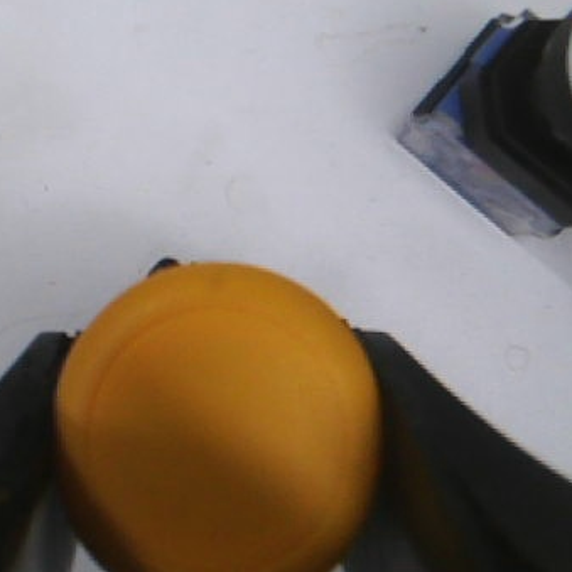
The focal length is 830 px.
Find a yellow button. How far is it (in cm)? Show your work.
Location: (221, 402)
Opposite edges: (58, 438), (380, 438)
Span in the image = 380 - 58 = 322 px
True span ≈ 3.8 cm
Depth = focal length * true span / span in the image = 830 * 3.8 / 322 = 9.8 cm
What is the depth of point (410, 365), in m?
0.108
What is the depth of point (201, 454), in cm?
9.4
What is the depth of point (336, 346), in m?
0.099
